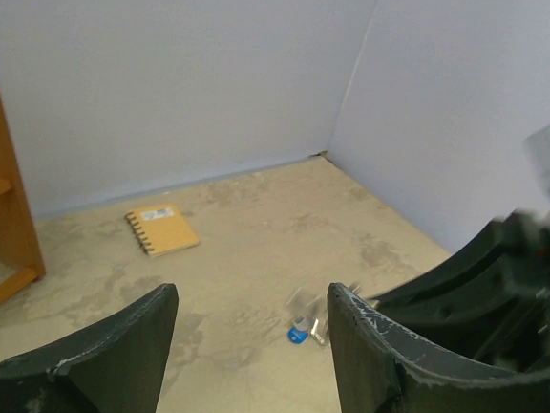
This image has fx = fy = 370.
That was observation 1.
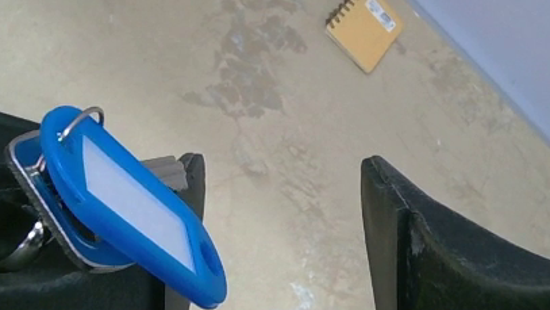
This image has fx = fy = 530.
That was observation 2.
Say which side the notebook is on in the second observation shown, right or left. right
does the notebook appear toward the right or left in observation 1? left
